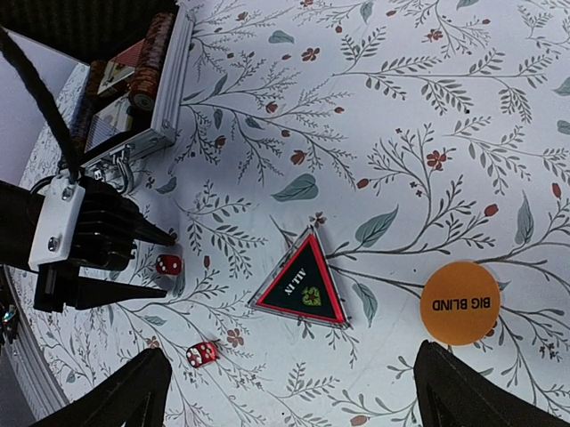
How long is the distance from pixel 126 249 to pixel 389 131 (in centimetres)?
19.3

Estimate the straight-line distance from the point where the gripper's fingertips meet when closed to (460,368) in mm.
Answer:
55

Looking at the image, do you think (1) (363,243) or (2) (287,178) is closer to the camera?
(1) (363,243)

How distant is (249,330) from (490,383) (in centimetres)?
16.4

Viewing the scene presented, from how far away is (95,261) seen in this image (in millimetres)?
162

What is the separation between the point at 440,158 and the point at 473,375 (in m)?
0.144

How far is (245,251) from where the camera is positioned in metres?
0.216

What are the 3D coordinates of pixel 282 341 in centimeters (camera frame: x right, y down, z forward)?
(-0.2, 8.5, 18.8)

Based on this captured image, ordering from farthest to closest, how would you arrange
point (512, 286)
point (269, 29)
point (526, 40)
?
point (269, 29)
point (526, 40)
point (512, 286)

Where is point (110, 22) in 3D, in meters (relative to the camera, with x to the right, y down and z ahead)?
(-0.249, -0.268, 0.323)

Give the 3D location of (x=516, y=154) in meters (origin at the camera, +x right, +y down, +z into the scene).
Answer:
(0.147, -0.037, 0.154)

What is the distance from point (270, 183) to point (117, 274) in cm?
18.8

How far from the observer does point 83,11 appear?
0.285 m

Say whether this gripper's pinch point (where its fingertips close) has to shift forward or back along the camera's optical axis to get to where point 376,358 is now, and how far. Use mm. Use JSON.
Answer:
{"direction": "forward", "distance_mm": 68}

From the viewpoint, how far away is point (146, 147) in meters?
0.279

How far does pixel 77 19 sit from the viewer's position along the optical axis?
29.5cm

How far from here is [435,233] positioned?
16.7 cm

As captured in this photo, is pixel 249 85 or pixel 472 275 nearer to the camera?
pixel 472 275

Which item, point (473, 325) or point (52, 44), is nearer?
point (473, 325)

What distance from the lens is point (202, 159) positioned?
0.844 feet

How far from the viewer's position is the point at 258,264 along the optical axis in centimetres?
20.9

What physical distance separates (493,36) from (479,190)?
0.449 ft

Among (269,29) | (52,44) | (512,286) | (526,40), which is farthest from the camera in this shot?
(52,44)

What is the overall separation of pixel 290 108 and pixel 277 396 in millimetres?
213

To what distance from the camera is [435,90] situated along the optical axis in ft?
0.614

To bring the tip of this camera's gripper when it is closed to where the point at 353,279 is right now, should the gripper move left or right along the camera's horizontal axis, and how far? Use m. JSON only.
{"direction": "right", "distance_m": 0.040}

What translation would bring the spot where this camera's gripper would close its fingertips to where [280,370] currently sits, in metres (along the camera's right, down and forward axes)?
(-0.005, 0.053, 0.089)
